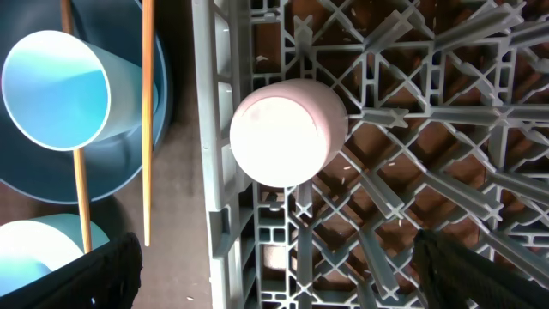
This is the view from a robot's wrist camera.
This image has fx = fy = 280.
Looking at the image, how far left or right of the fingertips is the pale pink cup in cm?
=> right by 0.8
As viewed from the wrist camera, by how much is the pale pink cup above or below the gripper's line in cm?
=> up by 2.4
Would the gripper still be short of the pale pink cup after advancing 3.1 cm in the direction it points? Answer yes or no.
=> yes
